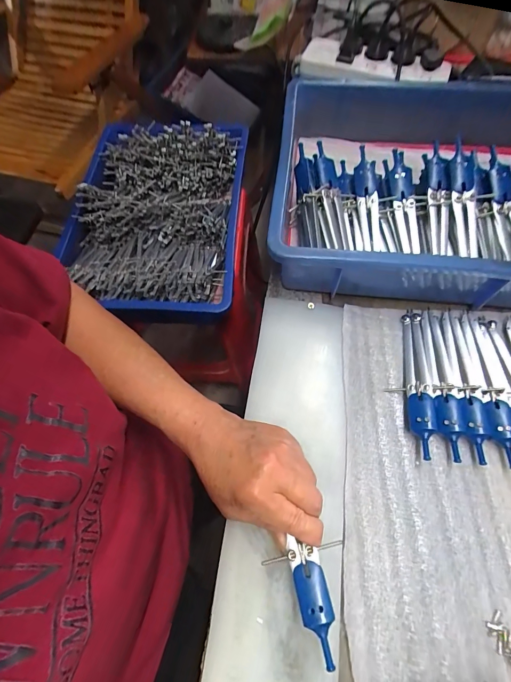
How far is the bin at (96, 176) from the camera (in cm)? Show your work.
Edges: (125, 124), (125, 321)
Physical size ≈ 33.5 cm
Apparent size = 321 - 124 = 197 px
Focal length ≈ 340 px
Depth = focal length · physical size / apparent size = 340 · 33.5 / 197 = 57.8 cm
